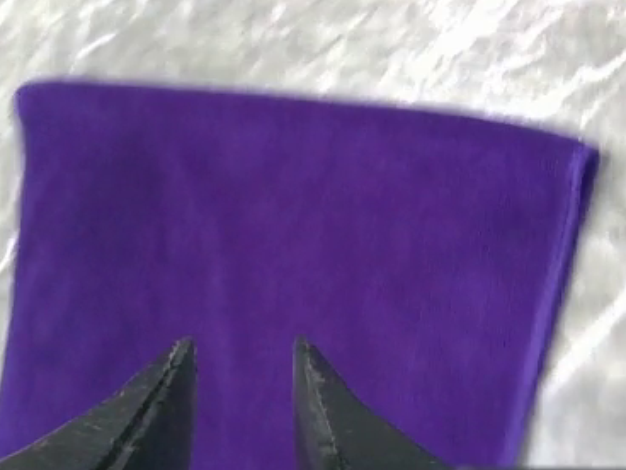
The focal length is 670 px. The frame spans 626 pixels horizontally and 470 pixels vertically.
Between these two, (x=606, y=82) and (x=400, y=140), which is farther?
(x=400, y=140)

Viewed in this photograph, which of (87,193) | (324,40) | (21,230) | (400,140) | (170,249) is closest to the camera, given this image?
(400,140)

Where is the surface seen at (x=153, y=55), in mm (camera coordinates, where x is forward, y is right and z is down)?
(336, -80, -90)

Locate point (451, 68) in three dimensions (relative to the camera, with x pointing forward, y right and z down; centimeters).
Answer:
(26.0, 5.2, -6.2)

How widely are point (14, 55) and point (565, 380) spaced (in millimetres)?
346

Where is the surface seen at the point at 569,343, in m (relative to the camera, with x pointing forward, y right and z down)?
(0.236, 0.088, 0.038)

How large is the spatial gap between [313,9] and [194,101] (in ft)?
0.22

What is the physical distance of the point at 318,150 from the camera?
0.28 m

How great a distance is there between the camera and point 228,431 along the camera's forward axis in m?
0.30

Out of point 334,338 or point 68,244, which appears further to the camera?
point 68,244

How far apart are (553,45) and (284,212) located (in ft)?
0.39

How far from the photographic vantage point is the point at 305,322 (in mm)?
279

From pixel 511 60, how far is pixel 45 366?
0.29 m

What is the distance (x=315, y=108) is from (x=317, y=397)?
192 mm

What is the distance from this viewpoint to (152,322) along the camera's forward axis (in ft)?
1.06

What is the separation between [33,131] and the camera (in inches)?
14.84

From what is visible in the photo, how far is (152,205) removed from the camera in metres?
0.33

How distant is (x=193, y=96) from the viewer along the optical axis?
1.029ft

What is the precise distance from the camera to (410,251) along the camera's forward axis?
0.26 meters

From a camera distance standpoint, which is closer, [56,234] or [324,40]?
[324,40]

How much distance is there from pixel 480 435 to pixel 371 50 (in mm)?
155

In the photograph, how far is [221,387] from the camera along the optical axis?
30.0cm

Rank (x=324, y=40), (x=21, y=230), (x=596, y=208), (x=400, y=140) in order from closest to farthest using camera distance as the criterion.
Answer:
(x=596, y=208) → (x=400, y=140) → (x=324, y=40) → (x=21, y=230)
